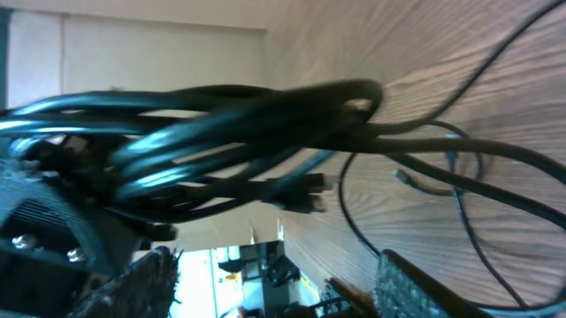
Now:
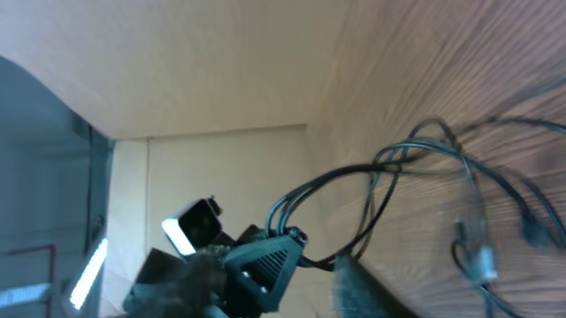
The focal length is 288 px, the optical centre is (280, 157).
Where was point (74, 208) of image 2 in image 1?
out of view
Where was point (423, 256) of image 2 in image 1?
[377, 185]
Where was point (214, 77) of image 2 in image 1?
out of view
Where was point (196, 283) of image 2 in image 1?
on the gripper
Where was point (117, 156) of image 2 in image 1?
[15, 32]
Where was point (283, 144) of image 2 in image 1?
[237, 50]
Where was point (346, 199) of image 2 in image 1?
hidden
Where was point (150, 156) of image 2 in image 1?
[66, 40]
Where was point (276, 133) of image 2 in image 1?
[230, 36]
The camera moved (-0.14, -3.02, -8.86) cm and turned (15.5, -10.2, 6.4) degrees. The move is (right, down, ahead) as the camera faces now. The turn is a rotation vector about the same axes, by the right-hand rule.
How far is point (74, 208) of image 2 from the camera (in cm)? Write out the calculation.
Same point in image 1: out of view, so can't triangulate
Estimated depth ≈ 262.4 cm
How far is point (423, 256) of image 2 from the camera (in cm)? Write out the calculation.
Same point in image 1: (377, 185)
Lens distortion: small
With the camera's turn undone = (377, 185) rotated by (-15.5, 10.2, -6.4) degrees = (455, 258)
Shift in x = 455 - 423 = 32 px
Pixels from centre = 455 - 280 = 175 px
Depth = (focal length · move right - pixels from centre · move ahead) / shift = (288 · (-0.14) - 175 · (-8.86)) / 32 = (-40.32 - (-1550.5)) / 32 = 1510.18 / 32 = 47.2 cm
